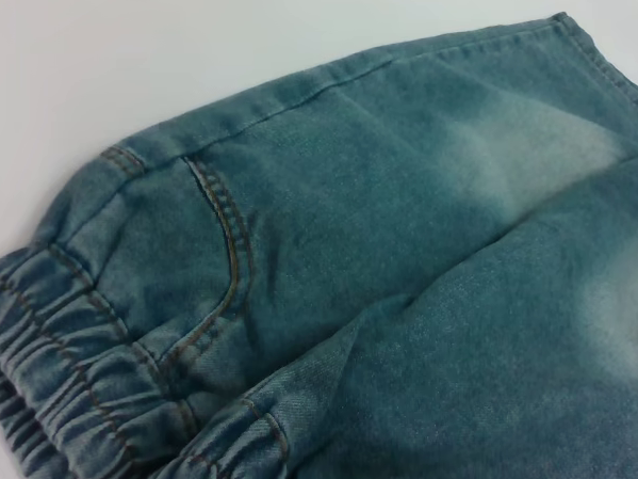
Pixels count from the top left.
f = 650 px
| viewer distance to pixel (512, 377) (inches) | 11 |
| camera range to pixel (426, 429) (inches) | 9 |
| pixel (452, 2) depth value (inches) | 19 |
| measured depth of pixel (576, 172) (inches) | 15 |
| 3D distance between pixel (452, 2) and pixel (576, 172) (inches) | 7 |
